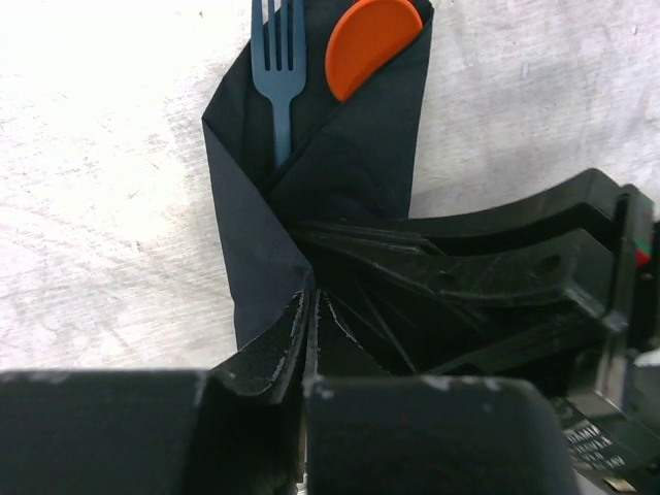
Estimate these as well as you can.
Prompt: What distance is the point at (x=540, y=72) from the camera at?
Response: 18.7 cm

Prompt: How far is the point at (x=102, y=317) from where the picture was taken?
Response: 20.9 cm

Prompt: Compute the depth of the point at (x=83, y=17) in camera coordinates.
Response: 15.3 cm

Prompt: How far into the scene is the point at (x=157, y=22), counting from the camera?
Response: 15.7 cm

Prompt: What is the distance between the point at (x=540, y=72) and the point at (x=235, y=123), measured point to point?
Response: 14.2 cm

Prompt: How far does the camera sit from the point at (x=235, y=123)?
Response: 17.4 cm

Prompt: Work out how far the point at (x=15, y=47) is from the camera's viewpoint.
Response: 15.5 cm

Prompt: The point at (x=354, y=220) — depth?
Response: 17.9 cm

